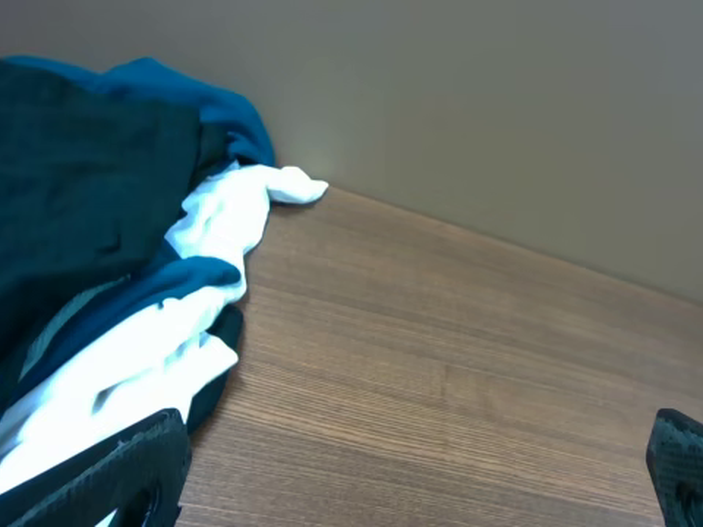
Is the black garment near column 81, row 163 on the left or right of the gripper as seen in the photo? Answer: Left
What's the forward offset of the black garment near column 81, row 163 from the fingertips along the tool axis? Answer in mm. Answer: ~272 millimeters
